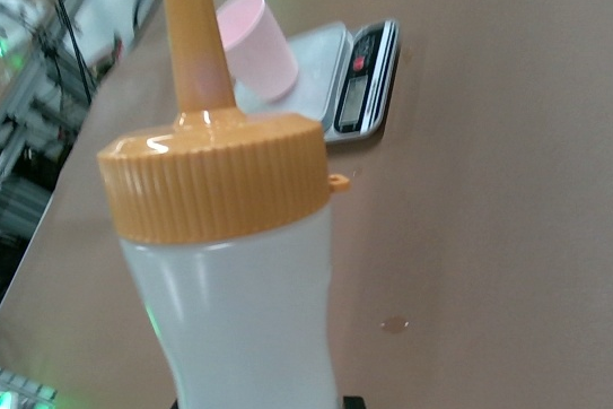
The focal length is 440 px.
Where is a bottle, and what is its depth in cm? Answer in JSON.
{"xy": [217, 194], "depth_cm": 8.4}
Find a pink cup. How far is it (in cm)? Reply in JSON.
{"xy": [260, 57], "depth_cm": 42.9}
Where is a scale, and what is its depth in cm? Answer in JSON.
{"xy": [340, 90], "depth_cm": 45.2}
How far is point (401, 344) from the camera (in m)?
0.336
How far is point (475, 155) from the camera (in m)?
0.368
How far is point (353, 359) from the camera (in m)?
0.350
